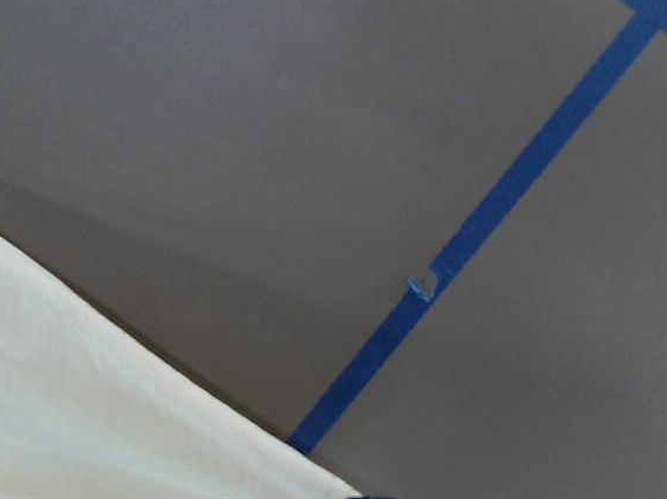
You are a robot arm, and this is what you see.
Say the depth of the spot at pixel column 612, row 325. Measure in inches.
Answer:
~7.7 in
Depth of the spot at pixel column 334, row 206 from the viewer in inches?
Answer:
~8.1 in
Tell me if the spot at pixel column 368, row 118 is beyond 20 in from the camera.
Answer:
no
